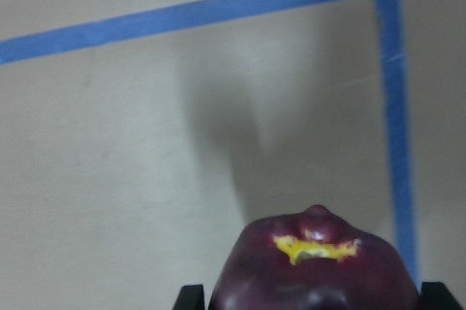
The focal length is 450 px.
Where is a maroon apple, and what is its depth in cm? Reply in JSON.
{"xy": [315, 293], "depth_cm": 13.3}
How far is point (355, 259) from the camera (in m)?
0.15
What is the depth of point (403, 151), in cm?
20.0
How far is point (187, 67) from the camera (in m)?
0.19
